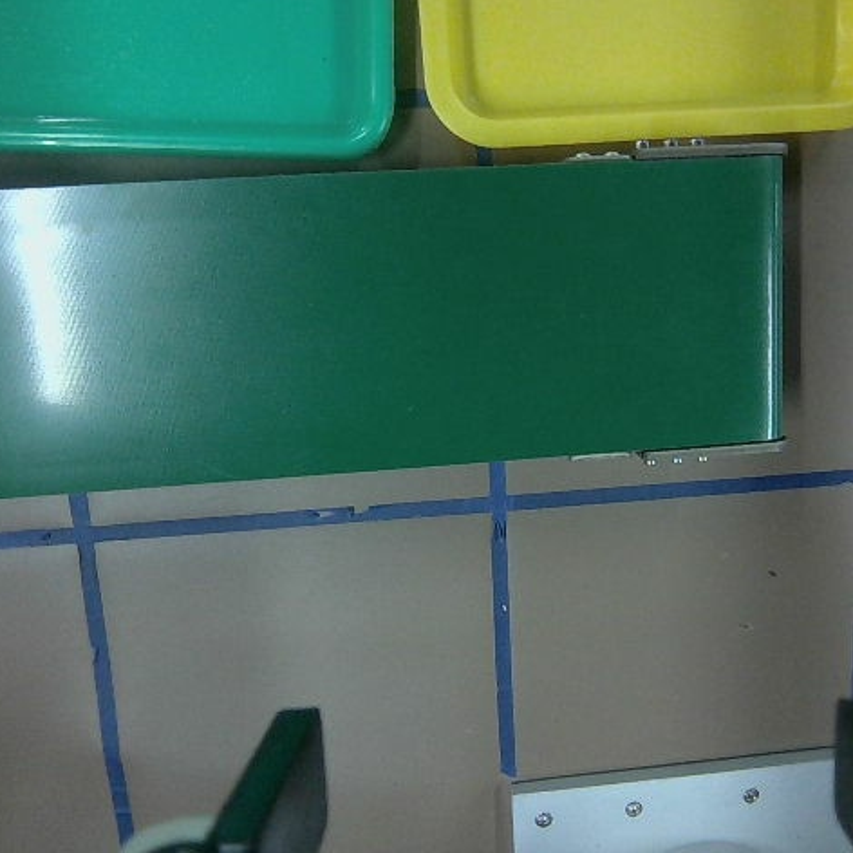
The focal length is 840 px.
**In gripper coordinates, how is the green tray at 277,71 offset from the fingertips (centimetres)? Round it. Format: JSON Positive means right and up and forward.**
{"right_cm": -14, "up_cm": 22, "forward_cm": 32}

